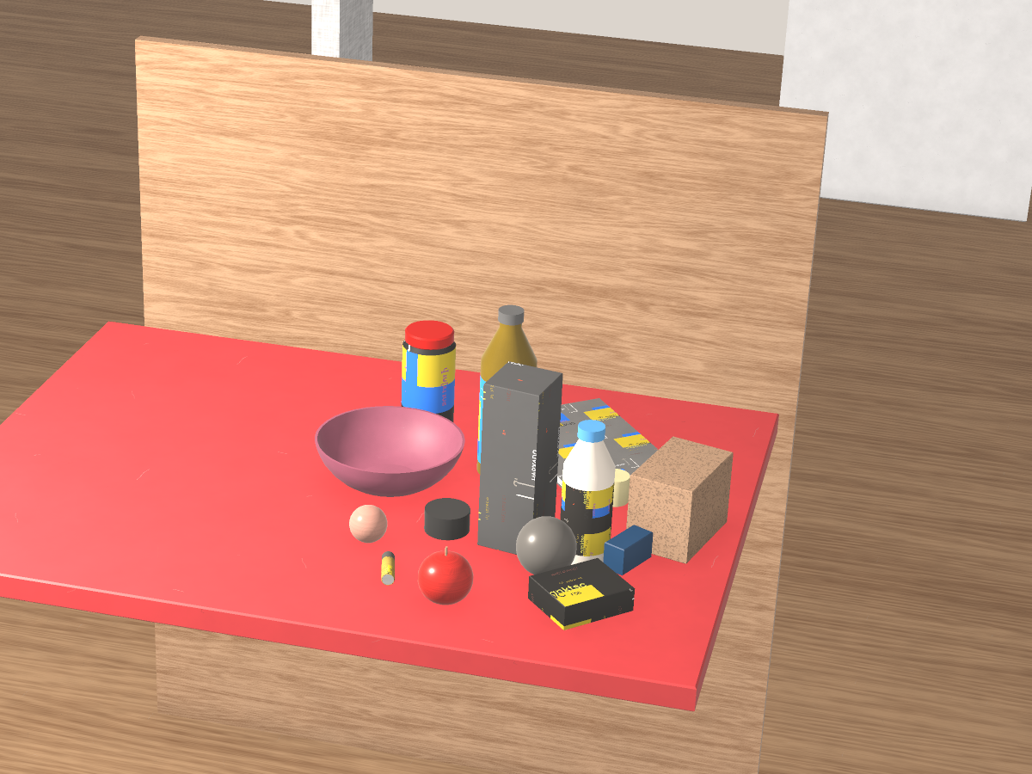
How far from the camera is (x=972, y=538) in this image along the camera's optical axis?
405.4 cm

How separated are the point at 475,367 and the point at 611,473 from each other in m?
0.692

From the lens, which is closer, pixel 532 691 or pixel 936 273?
pixel 532 691

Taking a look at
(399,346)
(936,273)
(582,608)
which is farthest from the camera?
(936,273)

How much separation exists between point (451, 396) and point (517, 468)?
283mm

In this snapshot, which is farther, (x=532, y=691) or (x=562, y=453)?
(x=532, y=691)

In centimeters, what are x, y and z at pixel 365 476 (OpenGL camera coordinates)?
(-17.2, -10.2, -249.7)

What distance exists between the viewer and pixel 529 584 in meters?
2.351

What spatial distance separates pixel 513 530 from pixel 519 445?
0.107 m

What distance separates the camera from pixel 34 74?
250.81 inches

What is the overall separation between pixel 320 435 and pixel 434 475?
158 millimetres

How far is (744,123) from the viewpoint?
2816 millimetres

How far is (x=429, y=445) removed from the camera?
8.631 feet

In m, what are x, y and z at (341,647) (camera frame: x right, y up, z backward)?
(-0.183, -0.273, -2.296)

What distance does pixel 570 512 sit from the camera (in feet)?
7.884

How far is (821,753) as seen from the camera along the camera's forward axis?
11.166 ft

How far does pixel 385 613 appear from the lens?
7.613ft
